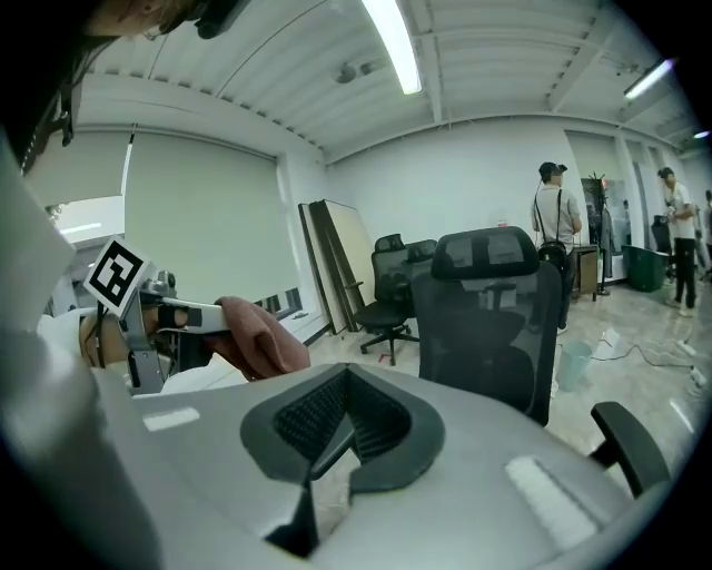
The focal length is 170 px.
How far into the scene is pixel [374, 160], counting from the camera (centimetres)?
247.2 cm
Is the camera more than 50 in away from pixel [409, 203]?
yes
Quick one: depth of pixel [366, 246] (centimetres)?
265.6 cm
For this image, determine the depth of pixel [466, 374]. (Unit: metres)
0.425 m
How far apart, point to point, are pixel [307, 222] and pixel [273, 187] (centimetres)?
68.2 cm
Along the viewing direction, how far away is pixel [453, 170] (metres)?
1.988 m
